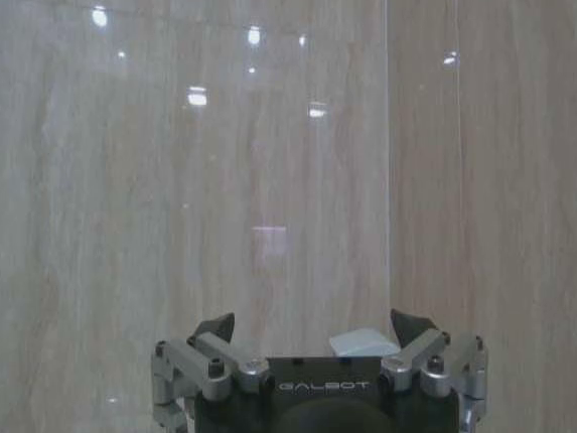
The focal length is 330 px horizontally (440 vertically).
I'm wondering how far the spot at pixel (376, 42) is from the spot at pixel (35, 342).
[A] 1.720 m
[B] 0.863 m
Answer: [B] 0.863 m
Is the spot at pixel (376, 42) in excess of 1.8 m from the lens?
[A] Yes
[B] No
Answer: [B] No
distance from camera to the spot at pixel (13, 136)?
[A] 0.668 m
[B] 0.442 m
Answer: [A] 0.668 m
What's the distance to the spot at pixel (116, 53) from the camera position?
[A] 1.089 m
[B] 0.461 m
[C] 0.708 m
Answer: [C] 0.708 m
